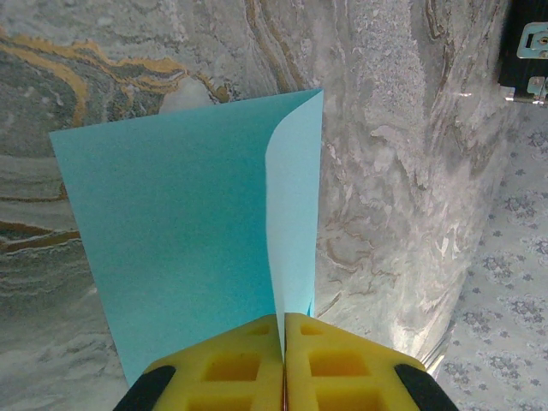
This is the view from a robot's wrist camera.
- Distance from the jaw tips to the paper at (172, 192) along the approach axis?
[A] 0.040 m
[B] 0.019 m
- B
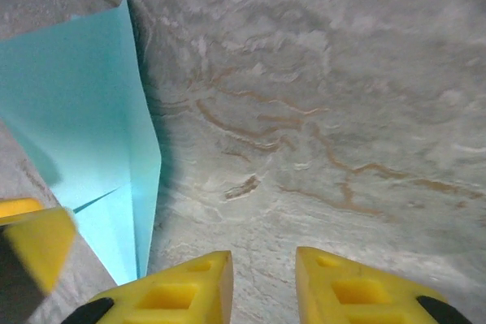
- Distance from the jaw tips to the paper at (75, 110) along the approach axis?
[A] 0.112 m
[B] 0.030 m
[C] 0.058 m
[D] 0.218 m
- A
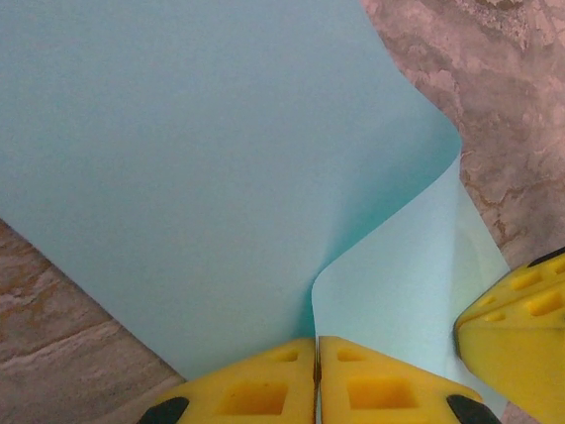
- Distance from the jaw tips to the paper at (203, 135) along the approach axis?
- 0.014 m.
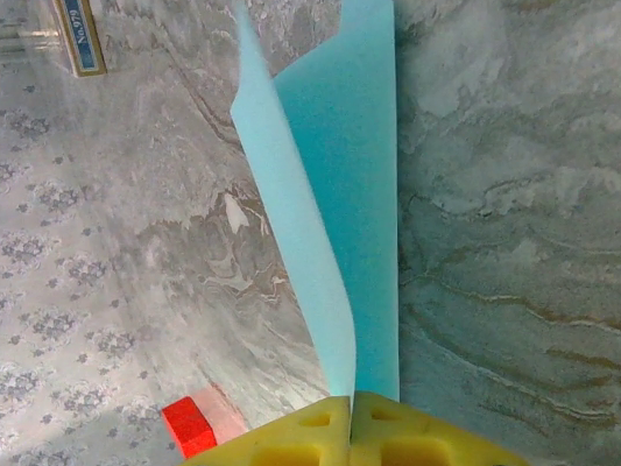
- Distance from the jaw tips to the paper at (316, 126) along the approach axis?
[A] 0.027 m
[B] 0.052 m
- B
